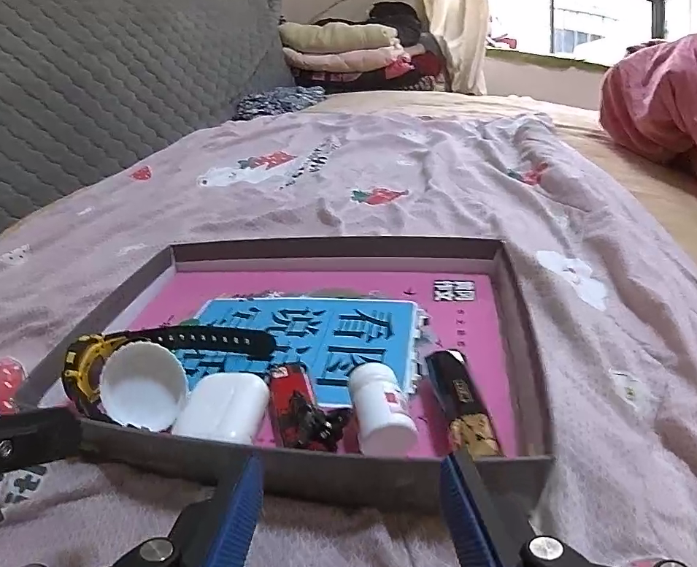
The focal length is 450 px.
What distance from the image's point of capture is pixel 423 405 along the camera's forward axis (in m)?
0.233

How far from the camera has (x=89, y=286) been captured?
40.4cm

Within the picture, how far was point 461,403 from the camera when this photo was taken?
0.199 m

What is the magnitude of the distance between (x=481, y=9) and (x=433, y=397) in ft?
8.690

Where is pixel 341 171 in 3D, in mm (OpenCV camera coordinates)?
(-11, -167, 653)

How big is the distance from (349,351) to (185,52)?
1.248 meters

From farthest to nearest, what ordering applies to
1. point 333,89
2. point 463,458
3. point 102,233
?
point 333,89, point 102,233, point 463,458

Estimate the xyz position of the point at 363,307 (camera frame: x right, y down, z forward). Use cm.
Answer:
(1.1, 1.7, 32.7)

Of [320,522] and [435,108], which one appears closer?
[320,522]

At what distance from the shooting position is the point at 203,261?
1.332 ft

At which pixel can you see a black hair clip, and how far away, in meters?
(319, 421), 0.200 meters

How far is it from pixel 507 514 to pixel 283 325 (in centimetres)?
24.7

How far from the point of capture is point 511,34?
2937 millimetres

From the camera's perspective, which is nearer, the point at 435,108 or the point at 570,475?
the point at 570,475

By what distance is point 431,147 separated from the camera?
73.3 centimetres

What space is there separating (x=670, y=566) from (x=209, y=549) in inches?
3.51

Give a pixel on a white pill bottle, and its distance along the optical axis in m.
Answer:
[381,410], 0.195 m

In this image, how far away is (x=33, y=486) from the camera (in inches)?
7.63

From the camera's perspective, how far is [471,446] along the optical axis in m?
0.178
